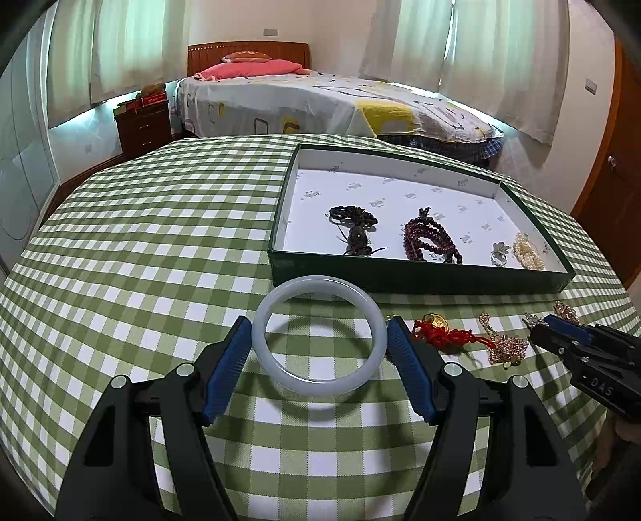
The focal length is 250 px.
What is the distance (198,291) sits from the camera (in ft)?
0.534

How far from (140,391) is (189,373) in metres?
0.023

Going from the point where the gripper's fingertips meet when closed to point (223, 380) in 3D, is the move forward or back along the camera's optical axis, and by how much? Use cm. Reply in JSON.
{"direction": "back", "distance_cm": 5.4}

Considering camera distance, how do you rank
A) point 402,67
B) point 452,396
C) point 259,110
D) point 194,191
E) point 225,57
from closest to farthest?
point 452,396
point 194,191
point 259,110
point 402,67
point 225,57

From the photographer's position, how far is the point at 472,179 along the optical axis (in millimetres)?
316

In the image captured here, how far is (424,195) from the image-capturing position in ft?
0.969

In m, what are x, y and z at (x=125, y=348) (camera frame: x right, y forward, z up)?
(-0.133, 0.120, -0.060)

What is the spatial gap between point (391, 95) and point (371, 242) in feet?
3.022

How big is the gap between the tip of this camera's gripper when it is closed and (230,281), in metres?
0.081

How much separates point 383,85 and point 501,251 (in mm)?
1682

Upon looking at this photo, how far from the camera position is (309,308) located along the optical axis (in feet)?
0.535

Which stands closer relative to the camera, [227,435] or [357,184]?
[227,435]

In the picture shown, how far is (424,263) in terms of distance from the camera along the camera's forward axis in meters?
0.153

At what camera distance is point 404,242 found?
219 mm

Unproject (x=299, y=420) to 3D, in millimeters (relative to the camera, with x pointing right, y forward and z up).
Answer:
(-11, 110, -85)

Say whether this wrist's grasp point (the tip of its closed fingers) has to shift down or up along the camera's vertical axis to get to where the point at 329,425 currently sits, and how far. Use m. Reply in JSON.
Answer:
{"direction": "down", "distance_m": 0.053}

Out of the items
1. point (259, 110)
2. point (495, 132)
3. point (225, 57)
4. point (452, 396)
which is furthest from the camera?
point (225, 57)

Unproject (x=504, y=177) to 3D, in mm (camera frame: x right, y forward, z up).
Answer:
(510, 518, 225)

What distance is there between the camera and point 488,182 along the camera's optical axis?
1.034 ft

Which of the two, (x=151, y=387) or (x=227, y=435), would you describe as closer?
(x=151, y=387)

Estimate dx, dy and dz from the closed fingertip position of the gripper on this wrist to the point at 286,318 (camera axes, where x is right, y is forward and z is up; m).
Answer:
(-0.022, 0.025, -0.003)

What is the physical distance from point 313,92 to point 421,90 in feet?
4.721

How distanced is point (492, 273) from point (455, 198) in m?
0.182

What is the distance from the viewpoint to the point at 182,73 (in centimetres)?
140.5

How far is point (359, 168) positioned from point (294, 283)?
0.765ft

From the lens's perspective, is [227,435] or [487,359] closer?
[227,435]

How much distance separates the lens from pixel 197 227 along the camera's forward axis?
0.705 ft
